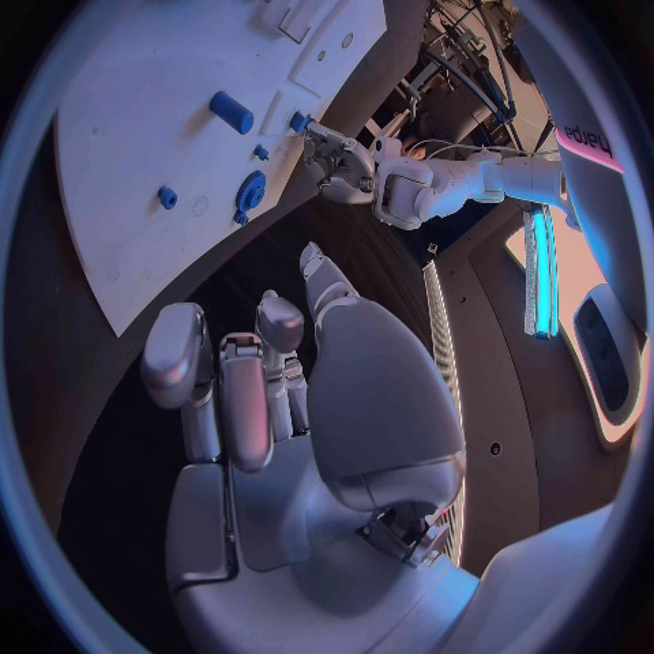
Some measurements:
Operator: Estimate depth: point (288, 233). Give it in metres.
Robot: 1.031 metres
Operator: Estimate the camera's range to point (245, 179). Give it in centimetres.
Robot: 22.4 centimetres
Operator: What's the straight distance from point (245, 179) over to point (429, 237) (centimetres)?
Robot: 301.3 centimetres
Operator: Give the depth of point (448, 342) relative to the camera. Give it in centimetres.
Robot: 161.1 centimetres
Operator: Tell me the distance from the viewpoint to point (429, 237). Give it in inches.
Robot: 96.4 inches
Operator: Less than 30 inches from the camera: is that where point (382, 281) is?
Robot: no
